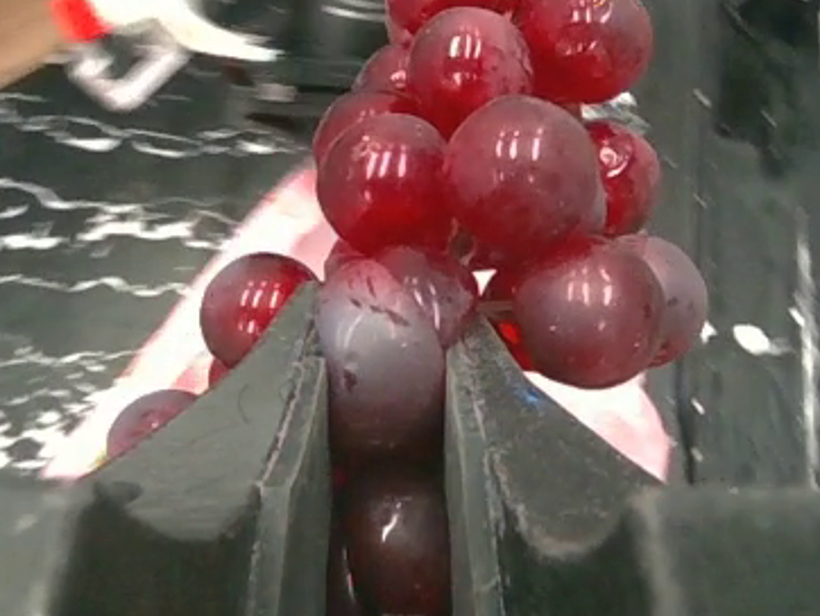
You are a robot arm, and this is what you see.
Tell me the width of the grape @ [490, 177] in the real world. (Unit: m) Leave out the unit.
0.022

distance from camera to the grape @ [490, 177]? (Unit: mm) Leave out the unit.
132

